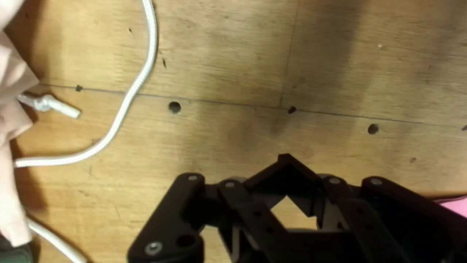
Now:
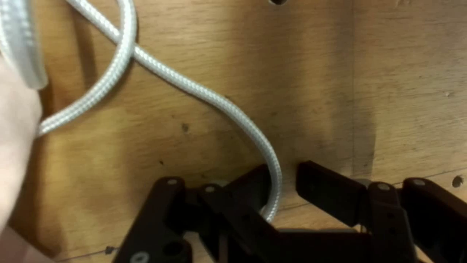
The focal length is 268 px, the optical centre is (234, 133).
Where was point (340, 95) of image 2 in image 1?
[285, 19]
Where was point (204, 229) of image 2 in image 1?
on the gripper
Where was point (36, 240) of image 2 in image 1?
[31, 61]
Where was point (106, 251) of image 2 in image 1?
[78, 88]
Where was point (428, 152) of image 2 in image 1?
[351, 93]
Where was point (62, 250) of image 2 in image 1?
[47, 76]
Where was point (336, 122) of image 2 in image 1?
[276, 41]
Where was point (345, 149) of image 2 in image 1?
[280, 67]
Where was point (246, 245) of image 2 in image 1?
on the gripper
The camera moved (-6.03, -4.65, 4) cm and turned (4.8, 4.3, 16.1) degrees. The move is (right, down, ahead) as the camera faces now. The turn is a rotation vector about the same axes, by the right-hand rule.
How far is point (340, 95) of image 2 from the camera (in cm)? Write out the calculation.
In image 1: (285, 19)
Lens distortion: small
Corrected for the turn = (285, 19) rotated by (-4.8, -4.3, -16.1) degrees = (234, 39)
Parallax in x = 234 - 340 = -106 px
Pixels from centre = 234 - 234 = 0 px
Depth = (focal length * move right - pixels from centre * move ahead) / parallax = (268 * (-6.03) - 0 * 4) / (-106) = (-1616.04 - 0) / (-106) = -1616.04 / (-106) = 15.2 cm
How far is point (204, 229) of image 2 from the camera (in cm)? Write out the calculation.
In image 1: it moves with the camera, so can't triangulate
Depth ~ 11.7 cm
